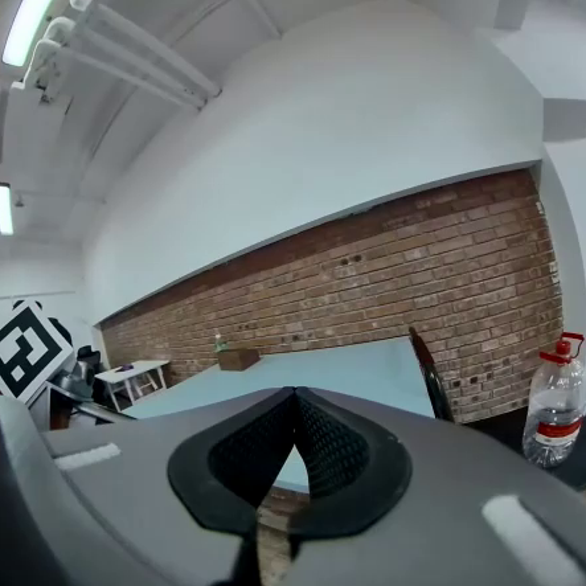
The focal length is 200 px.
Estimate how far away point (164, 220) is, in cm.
141.2
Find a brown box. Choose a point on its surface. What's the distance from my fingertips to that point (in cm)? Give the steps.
Where the fingertips would meet: at (282, 385), depth ≈ 10.7 cm
Brown box: at (232, 359), depth ≈ 102.3 cm
Forward = object depth - fingertip depth = 102.3 - 10.7 = 91.6 cm
Right of the fingertips ≈ -33.1 cm
Down from the fingertips ≈ 31.5 cm
Total distance = √(forward² + right² + down²) = √(91.6² + (-33.1)² + 31.5²) = 102.4 cm
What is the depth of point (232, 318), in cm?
132.9
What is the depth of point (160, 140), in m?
1.45
